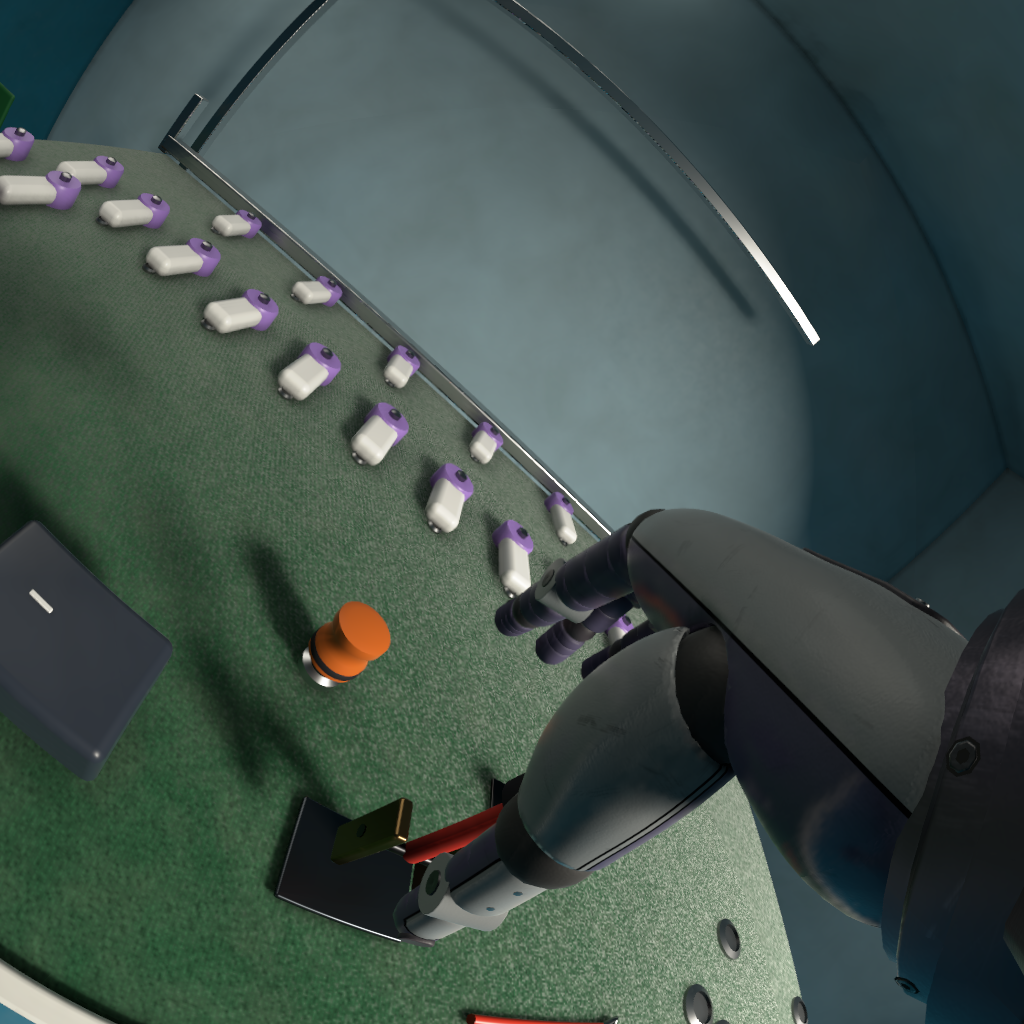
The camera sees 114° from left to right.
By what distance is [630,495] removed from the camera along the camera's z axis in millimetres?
2346

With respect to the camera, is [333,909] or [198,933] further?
[333,909]

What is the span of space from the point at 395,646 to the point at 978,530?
3358 mm

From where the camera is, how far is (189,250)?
656 millimetres

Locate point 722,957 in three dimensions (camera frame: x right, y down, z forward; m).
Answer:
(0.317, 0.670, 0.522)

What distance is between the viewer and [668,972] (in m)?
0.441

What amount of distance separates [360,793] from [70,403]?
0.464m

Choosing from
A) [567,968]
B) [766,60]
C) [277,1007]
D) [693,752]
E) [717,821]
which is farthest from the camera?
[766,60]

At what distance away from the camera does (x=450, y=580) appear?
721 mm

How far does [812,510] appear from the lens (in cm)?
236.4

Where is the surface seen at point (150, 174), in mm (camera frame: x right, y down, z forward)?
(-804, -751, 769)

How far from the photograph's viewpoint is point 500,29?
4.549 feet

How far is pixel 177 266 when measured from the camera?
2.034 feet

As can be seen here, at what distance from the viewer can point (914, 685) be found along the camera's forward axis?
44 millimetres

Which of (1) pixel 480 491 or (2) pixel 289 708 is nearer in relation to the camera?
(2) pixel 289 708

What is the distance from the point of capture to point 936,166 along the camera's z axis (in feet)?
4.028

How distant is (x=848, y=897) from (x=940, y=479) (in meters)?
3.296

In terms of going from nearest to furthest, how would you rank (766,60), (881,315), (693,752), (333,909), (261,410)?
1. (693,752)
2. (333,909)
3. (261,410)
4. (766,60)
5. (881,315)

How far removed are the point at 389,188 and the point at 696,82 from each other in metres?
1.327

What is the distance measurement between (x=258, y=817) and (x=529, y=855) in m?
0.321

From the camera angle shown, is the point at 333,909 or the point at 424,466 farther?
the point at 424,466

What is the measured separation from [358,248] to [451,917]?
85.85 inches

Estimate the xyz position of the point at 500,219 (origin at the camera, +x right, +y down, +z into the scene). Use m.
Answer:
(-0.045, -1.142, 1.787)
